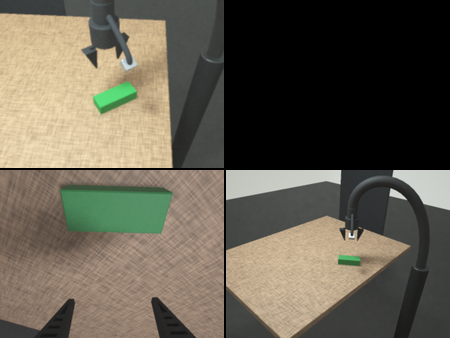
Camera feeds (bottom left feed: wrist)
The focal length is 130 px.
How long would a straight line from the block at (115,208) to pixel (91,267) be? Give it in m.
About 0.132m.
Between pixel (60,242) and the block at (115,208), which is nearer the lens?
The block at (115,208), I think.
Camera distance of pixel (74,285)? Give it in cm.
Close to 27.6cm.
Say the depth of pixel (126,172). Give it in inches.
I'd estimate 6.0in.
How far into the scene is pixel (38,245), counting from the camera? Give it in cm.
Pixel (38,245) sits about 21.4cm away.
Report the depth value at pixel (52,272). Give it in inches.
It's 9.9in away.
